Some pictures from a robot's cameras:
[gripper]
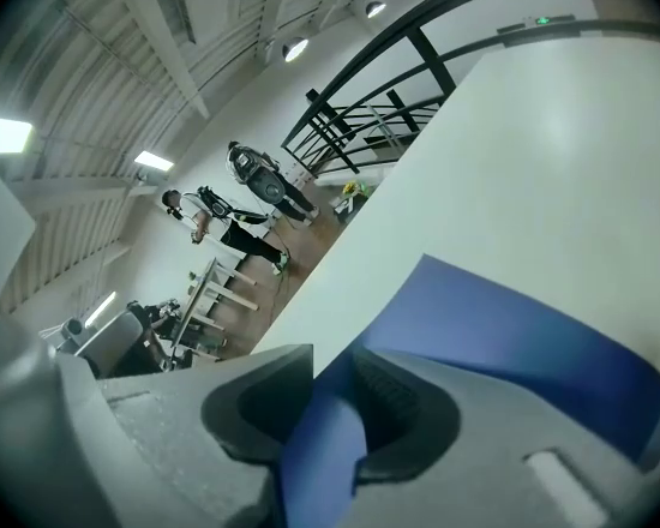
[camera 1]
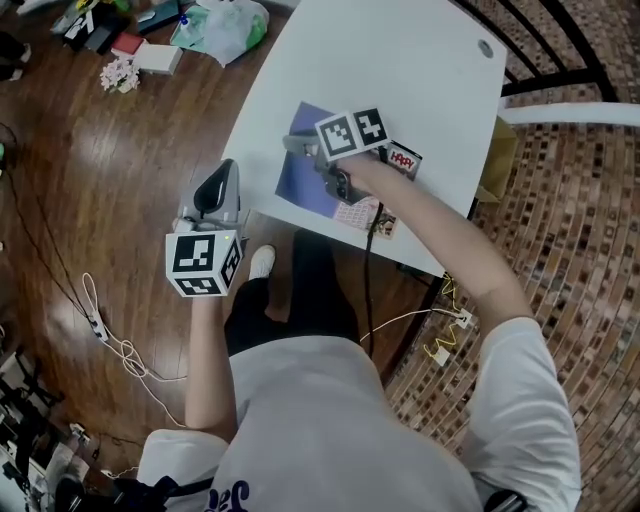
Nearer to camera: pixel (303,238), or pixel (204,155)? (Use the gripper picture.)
Pixel (303,238)
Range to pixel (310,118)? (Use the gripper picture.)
1.53 metres
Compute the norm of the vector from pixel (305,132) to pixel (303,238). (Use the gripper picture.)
2.77 metres
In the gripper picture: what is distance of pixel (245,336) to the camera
2.25 metres
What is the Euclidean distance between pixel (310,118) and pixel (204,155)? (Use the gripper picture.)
3.10 metres
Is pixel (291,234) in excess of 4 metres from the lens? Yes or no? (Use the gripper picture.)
No
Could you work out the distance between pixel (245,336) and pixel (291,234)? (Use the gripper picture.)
1.65 metres
